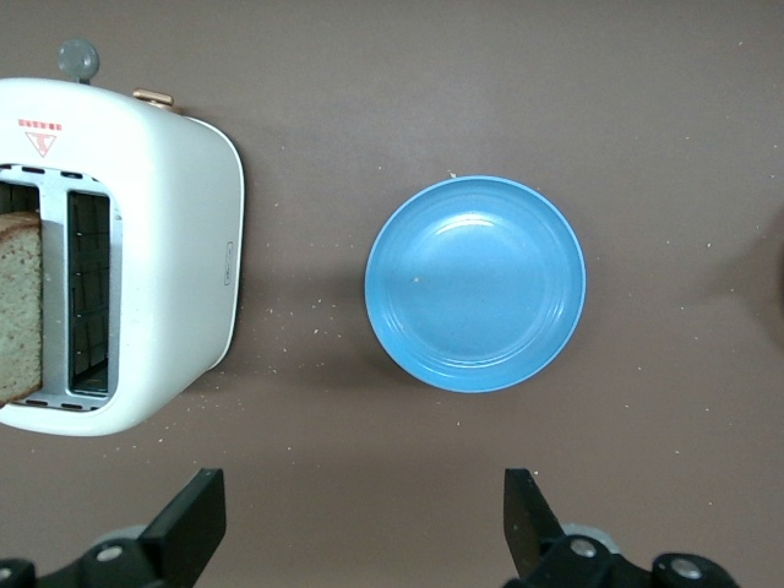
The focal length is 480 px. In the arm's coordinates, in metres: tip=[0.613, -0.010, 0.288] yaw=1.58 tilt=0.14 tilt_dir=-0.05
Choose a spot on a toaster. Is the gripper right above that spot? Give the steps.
Toaster: pixel (131, 183)
Spot straight below the gripper: (387, 298)
Offset right in the image ≈ -0.143 m
Offset up in the image ≈ 0.105 m
Image right, in the arm's axes = (cos(yaw), sin(yaw)) = (cos(1.58), sin(1.58)) = (-0.009, 1.000)
Image up, in the arm's axes = (-sin(yaw), cos(yaw)) = (-1.000, -0.009)
Move = offset right × image right + offset up × image up = -0.143 × (-0.009, 1.000) + 0.105 × (-1.000, -0.009) = (-0.104, -0.144) m
Goal = tip + move = (0.613, -0.010) + (-0.104, -0.144) = (0.509, -0.154) m
Distance to move = √((-0.104)² + (-0.144)²) = 0.178 m
Lined up (within 0.02 m)? 0.178 ≥ 0.02, so no
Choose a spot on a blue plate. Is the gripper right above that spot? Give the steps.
Blue plate: pixel (474, 276)
Spot straight below the gripper: (387, 298)
Offset right in the image ≈ 0.081 m
Offset up in the image ≈ 0.017 m
Image right, in the arm's axes = (cos(yaw), sin(yaw)) = (cos(1.58), sin(1.58)) = (-0.009, 1.000)
Image up, in the arm's axes = (-sin(yaw), cos(yaw)) = (-1.000, -0.009)
Move = offset right × image right + offset up × image up = 0.081 × (-0.009, 1.000) + 0.017 × (-1.000, -0.009) = (-0.018, 0.081) m
Goal = tip + move = (0.613, -0.010) + (-0.018, 0.081) = (0.595, 0.071) m
Distance to move = √((-0.018)² + 0.081²) = 0.083 m
Lined up (within 0.02 m)? 0.083 ≥ 0.02, so no
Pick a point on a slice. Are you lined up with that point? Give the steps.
Slice: pixel (20, 227)
Spot straight below the gripper: (387, 298)
Offset right in the image ≈ -0.203 m
Offset up in the image ≈ 0.082 m
Image right, in the arm's axes = (cos(yaw), sin(yaw)) = (cos(1.58), sin(1.58)) = (-0.009, 1.000)
Image up, in the arm's axes = (-sin(yaw), cos(yaw)) = (-1.000, -0.009)
Move = offset right × image right + offset up × image up = -0.203 × (-0.009, 1.000) + 0.082 × (-1.000, -0.009) = (-0.080, -0.204) m
Goal = tip + move = (0.613, -0.010) + (-0.080, -0.204) = (0.533, -0.214) m
Distance to move = √((-0.080)² + (-0.204)²) = 0.219 m
Lined up (within 0.02 m)? 0.219 ≥ 0.02, so no
